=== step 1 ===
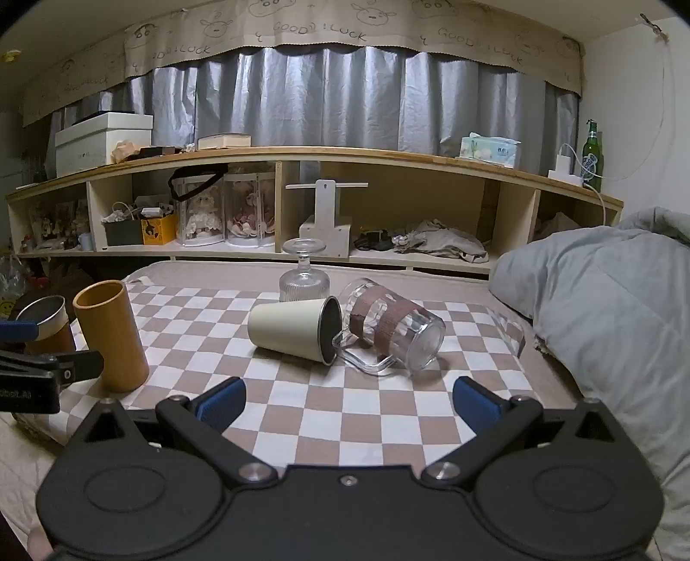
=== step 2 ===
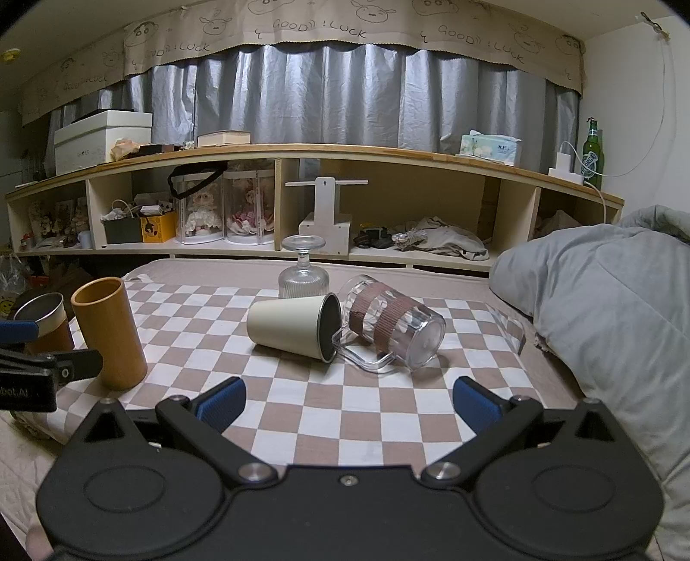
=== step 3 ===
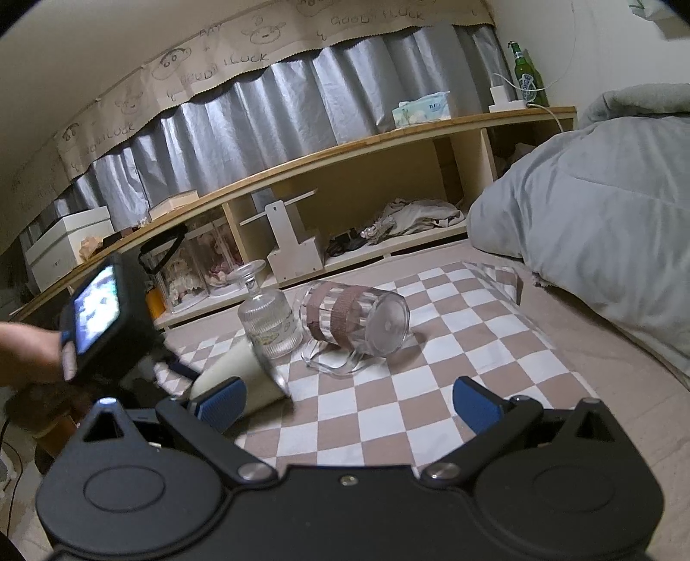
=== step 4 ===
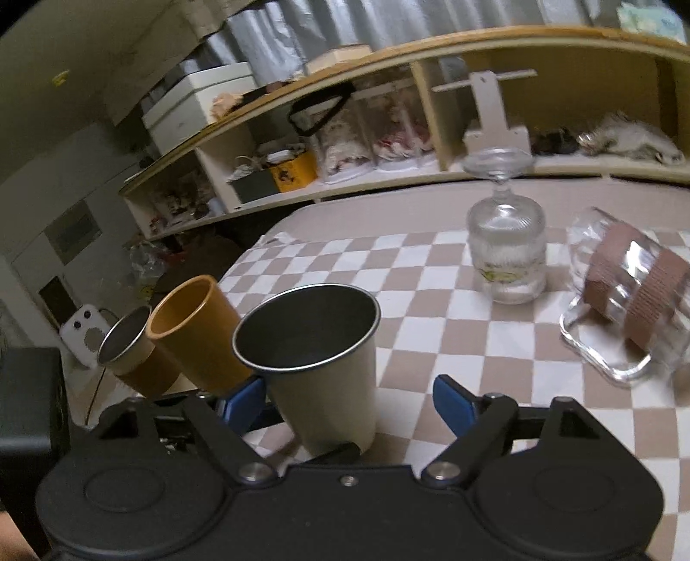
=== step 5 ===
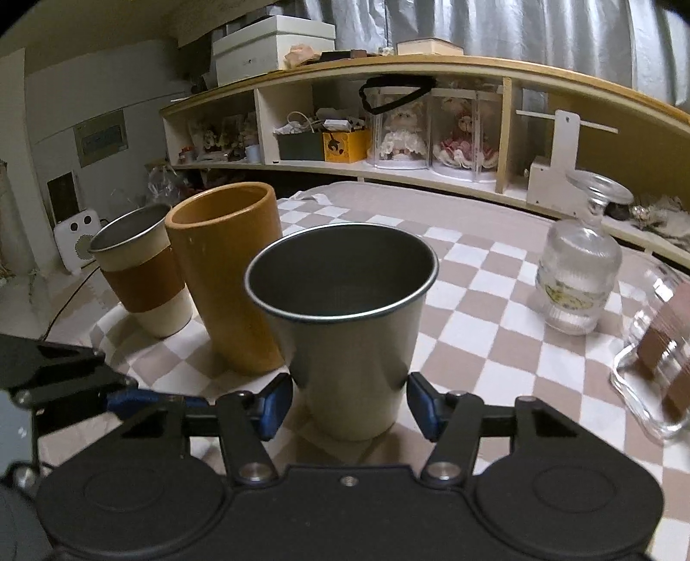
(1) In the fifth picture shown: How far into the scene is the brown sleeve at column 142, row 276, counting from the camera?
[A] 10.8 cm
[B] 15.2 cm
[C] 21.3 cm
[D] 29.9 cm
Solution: [C] 21.3 cm
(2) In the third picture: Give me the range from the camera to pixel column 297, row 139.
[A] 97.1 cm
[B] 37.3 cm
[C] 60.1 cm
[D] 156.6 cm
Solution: [A] 97.1 cm
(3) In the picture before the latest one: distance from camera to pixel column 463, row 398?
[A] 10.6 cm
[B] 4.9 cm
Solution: [A] 10.6 cm
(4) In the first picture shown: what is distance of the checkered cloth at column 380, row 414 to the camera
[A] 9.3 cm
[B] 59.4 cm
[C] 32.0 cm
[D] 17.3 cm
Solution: [C] 32.0 cm
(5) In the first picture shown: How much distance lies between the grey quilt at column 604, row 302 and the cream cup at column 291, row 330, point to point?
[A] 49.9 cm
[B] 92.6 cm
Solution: [A] 49.9 cm
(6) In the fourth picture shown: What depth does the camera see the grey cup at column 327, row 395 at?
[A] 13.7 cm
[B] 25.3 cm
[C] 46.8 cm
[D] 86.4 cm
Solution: [A] 13.7 cm
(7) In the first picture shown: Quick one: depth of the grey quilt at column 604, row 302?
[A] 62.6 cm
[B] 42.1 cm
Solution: [B] 42.1 cm
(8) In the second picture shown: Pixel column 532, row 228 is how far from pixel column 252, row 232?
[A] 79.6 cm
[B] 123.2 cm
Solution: [A] 79.6 cm
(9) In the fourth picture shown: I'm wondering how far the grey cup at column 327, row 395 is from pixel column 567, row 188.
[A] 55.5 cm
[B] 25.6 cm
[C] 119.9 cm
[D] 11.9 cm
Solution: [A] 55.5 cm
